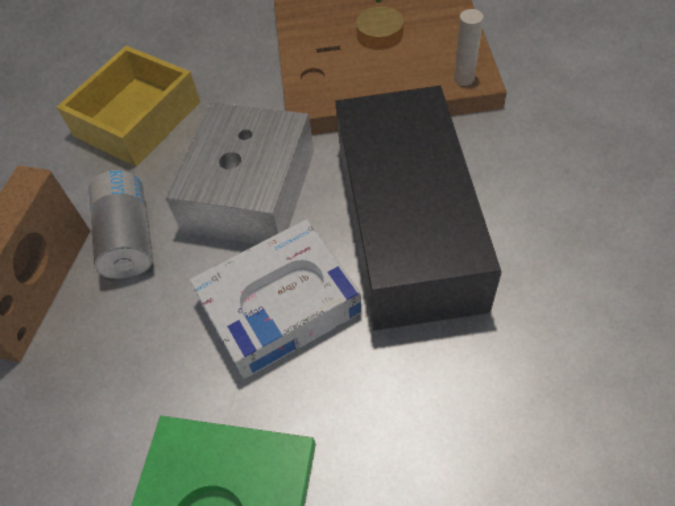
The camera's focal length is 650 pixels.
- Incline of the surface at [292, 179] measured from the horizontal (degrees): 88
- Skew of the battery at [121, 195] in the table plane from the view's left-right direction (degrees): 75
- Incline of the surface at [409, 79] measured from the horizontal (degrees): 0
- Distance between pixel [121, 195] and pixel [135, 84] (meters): 0.13
